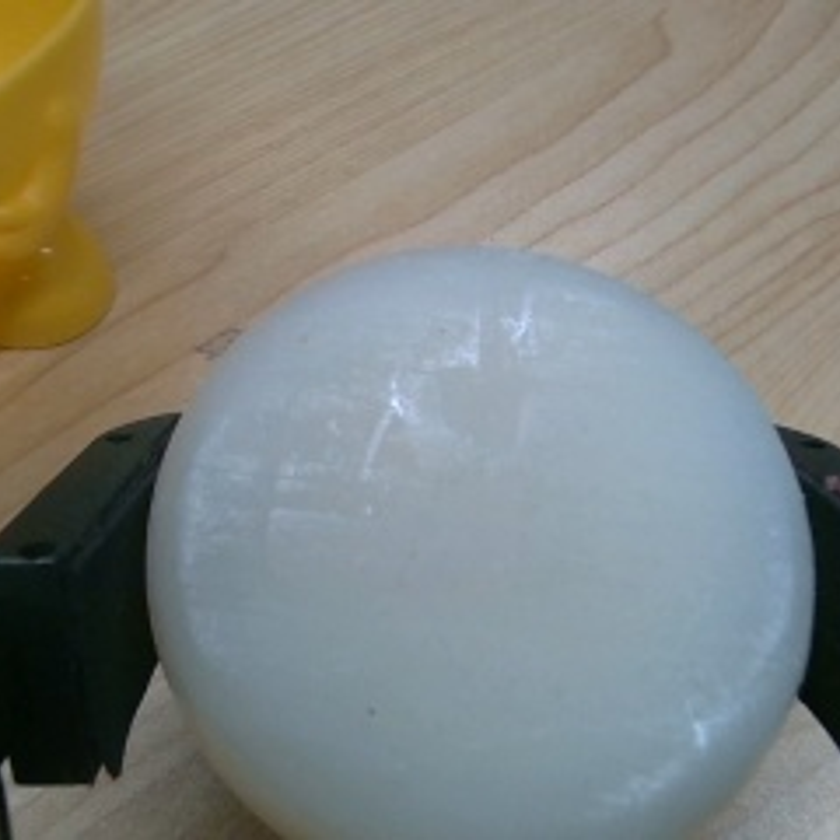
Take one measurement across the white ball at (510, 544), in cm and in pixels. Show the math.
Actual size ≈ 6.0 cm
Edge pixels: (152, 544), (806, 544)
Apparent size = 806 - 152 = 654 px
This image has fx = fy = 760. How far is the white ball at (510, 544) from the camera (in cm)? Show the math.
Depth = focal length · actual size / apparent size = 760 · 6.0 / 654 = 7.0 cm
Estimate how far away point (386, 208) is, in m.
0.17
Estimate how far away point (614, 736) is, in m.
0.06
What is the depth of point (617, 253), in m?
0.16
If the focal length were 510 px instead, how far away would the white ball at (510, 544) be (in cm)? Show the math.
Depth = focal length · actual size / apparent size = 510 · 6.0 / 654 = 4.7 cm
